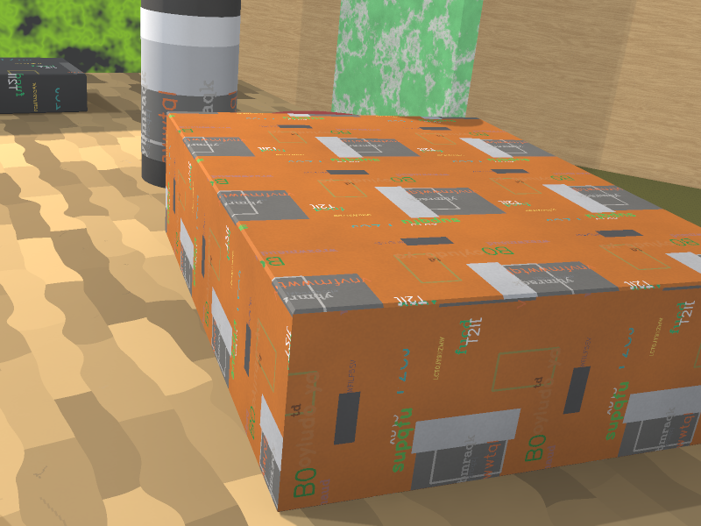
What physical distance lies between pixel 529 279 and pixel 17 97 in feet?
1.524

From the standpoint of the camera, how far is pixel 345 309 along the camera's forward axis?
191mm

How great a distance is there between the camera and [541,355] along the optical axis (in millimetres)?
219

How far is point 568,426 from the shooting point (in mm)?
233

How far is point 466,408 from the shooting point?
0.217 meters

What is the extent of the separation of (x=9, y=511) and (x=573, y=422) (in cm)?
15.5

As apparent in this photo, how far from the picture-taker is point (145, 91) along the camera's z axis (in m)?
0.436

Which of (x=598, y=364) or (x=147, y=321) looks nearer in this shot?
(x=598, y=364)

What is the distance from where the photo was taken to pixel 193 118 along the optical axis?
35.3 centimetres

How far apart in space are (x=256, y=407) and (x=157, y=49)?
0.851 feet

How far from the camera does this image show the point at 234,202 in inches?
10.00

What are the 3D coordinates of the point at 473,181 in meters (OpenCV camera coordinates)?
(0.047, -0.031, 0.304)

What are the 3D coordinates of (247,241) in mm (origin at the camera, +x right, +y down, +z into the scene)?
(-29, -6, 226)

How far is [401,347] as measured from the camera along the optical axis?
0.659 ft

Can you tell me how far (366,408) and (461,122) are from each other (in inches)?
9.13

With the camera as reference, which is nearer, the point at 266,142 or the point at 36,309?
the point at 36,309

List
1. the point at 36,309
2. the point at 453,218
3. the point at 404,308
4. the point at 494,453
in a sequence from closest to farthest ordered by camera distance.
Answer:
1. the point at 404,308
2. the point at 494,453
3. the point at 453,218
4. the point at 36,309
